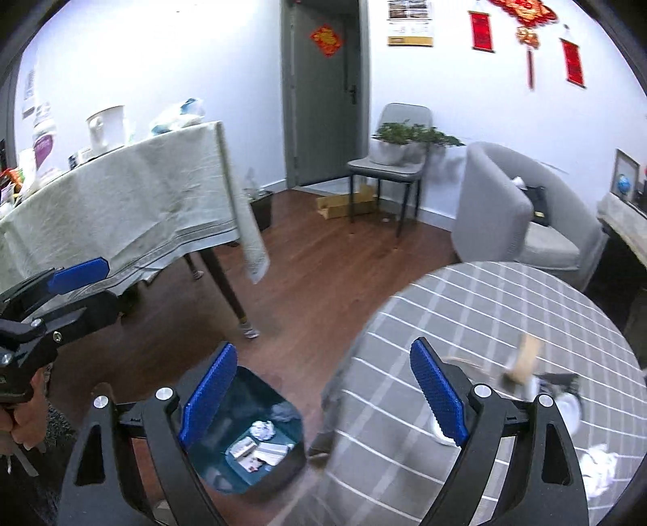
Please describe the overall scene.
The image shows a room with white walls, a reddish-brown wood floor and red hanging decorations. Two cloth-covered tables stand on either side, with a grey armchair and a chair holding a potted plant in the background. Black gripper jaws with blue pads extend into the foreground, near a bin containing discarded items.
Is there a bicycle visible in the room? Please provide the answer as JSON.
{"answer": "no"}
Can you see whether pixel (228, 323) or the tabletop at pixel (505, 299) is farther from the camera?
pixel (228, 323)
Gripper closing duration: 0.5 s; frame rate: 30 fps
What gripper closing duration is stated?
The stated gripper closing duration is 0.5 s.
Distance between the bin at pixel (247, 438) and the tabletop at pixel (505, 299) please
678 mm
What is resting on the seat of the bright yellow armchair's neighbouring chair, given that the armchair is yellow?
The armchair is grey; a potted plant.
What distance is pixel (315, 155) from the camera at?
2354 mm
